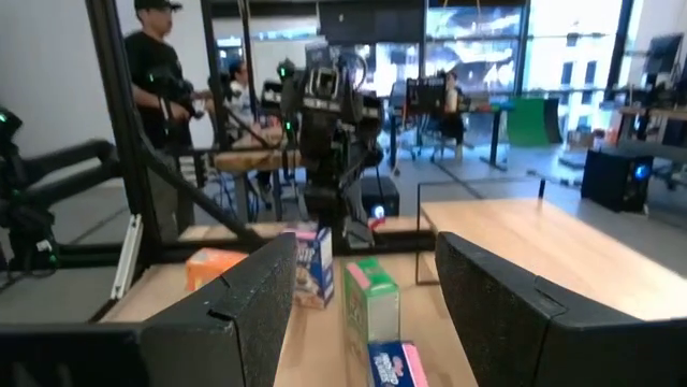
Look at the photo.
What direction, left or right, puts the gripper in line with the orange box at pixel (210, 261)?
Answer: Left.
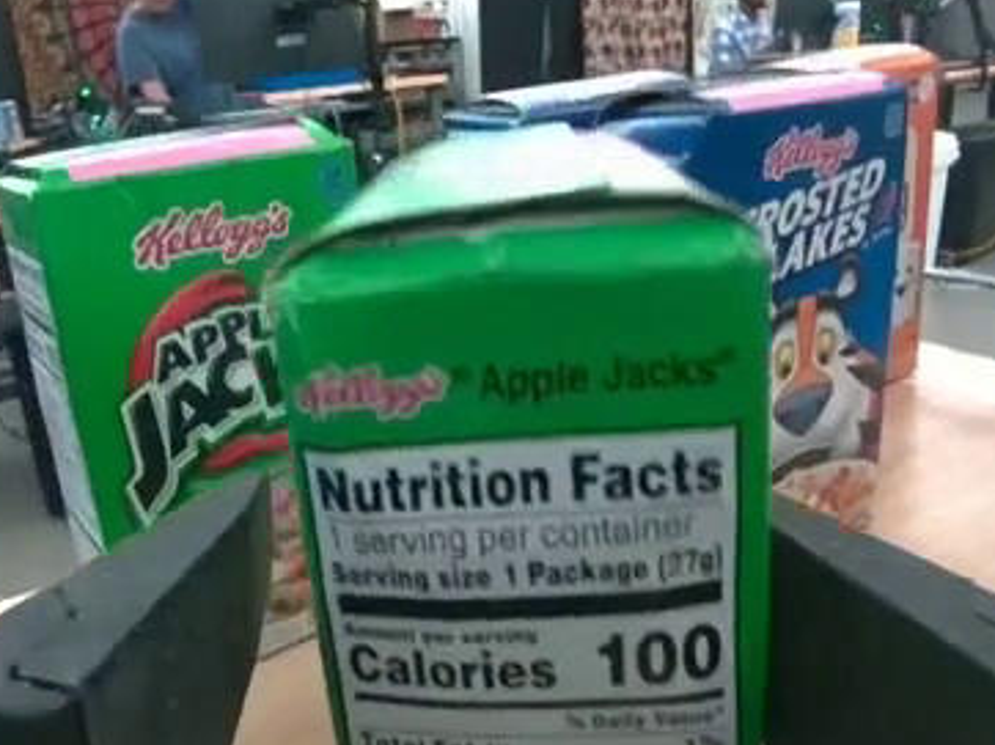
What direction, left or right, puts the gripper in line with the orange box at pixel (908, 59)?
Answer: Right.
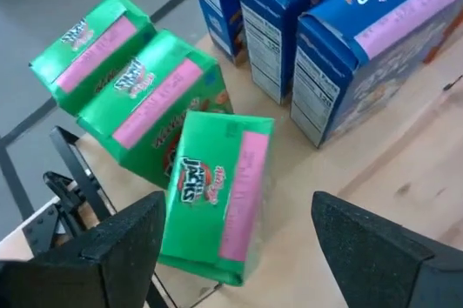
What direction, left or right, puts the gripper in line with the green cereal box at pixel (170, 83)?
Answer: Left.
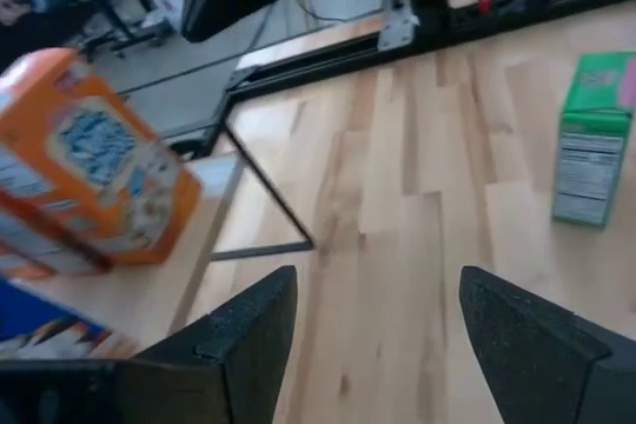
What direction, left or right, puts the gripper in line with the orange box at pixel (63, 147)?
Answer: Left.
